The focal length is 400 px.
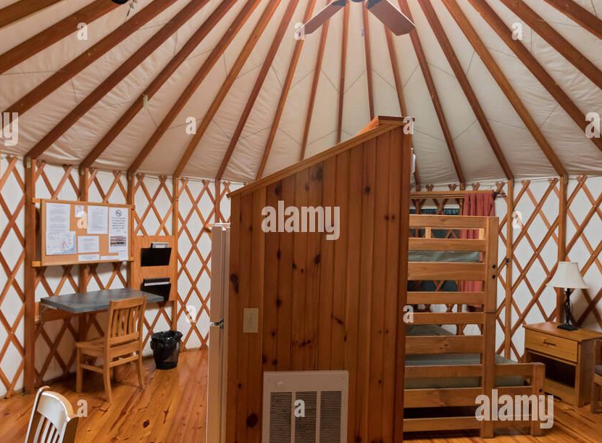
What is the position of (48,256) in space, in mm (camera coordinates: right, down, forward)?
(-2300, 327, 3623)

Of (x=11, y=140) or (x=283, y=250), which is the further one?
(x=11, y=140)

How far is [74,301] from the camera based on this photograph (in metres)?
3.39

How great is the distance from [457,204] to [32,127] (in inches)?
176

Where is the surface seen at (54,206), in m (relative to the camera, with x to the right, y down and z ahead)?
(-2.26, -0.13, 3.70)

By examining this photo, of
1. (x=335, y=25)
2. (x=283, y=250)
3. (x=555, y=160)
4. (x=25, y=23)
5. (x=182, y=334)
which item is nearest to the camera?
(x=283, y=250)

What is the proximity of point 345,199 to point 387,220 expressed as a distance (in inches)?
8.0

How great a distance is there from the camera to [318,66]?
3512 mm

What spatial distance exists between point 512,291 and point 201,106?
382 centimetres

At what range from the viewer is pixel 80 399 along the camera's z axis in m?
3.19

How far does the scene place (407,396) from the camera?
2.71 meters

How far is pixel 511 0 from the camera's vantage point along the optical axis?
8.47ft

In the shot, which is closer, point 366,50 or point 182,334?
point 366,50

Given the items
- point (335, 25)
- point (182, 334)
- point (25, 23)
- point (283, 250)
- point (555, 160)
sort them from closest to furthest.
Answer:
1. point (283, 250)
2. point (25, 23)
3. point (335, 25)
4. point (555, 160)
5. point (182, 334)

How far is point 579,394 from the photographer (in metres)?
3.24

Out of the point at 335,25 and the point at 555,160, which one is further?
the point at 555,160

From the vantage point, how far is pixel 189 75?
3394mm

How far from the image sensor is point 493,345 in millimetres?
2797

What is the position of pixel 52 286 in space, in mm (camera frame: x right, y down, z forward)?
(-2352, 627, 3745)

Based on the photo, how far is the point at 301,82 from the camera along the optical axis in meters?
3.75

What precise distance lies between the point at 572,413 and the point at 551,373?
2.09 feet

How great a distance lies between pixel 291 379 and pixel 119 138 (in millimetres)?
3152

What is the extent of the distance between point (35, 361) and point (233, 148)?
2.80 metres
